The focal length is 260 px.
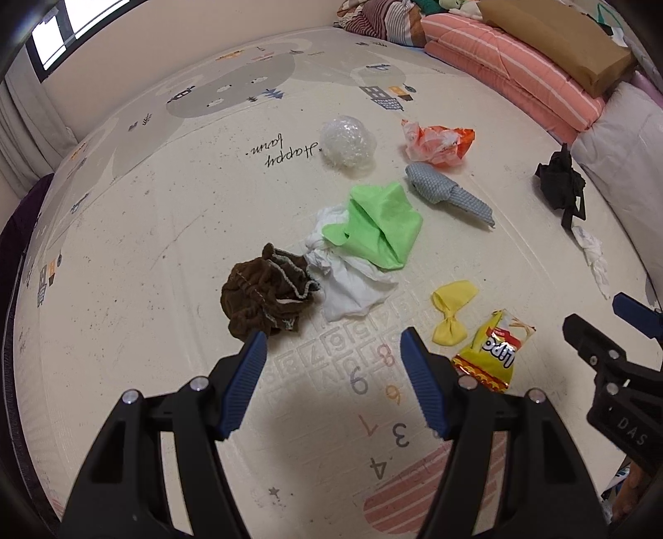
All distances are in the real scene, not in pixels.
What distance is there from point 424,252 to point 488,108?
44.3 cm

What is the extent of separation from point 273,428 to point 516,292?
292mm

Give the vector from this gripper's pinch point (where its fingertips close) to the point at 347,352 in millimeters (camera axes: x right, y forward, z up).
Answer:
(13, 93, -41)

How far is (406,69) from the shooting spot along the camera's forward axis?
48.2 centimetres

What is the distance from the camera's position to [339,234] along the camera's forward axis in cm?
22.9

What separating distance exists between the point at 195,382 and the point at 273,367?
0.507 ft

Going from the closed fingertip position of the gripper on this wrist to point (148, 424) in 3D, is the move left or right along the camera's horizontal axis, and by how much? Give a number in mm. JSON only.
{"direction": "left", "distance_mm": 63}

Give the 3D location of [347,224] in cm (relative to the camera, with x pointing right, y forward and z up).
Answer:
(1.4, 24.9, 4.4)

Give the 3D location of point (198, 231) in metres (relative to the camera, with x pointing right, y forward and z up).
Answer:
(-0.170, 0.287, 0.048)

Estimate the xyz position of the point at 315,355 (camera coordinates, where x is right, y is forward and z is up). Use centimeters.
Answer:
(-1.6, 22.3, -7.9)

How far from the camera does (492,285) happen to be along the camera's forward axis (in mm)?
241

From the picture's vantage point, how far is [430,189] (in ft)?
0.882

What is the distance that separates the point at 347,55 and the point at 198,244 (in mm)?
682

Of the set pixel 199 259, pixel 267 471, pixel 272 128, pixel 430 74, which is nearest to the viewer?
pixel 267 471

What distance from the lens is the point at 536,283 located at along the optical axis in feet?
0.774

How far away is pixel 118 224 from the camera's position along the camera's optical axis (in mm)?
304

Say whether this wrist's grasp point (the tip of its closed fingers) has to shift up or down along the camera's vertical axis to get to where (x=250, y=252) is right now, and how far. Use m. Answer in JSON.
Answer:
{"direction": "up", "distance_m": 0.053}

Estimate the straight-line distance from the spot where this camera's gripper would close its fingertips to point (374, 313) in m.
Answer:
0.115

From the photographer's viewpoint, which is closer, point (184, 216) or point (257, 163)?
point (184, 216)

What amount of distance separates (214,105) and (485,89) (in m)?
0.677

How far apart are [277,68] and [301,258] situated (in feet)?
2.039

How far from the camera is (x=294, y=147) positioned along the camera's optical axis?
341mm

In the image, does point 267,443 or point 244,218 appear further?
point 244,218

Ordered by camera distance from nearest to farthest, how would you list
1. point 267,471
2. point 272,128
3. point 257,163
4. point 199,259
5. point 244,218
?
point 267,471 → point 199,259 → point 244,218 → point 257,163 → point 272,128

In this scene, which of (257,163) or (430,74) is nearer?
(257,163)

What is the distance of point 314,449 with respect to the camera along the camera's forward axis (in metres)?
0.184

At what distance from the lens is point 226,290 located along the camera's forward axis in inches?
7.98
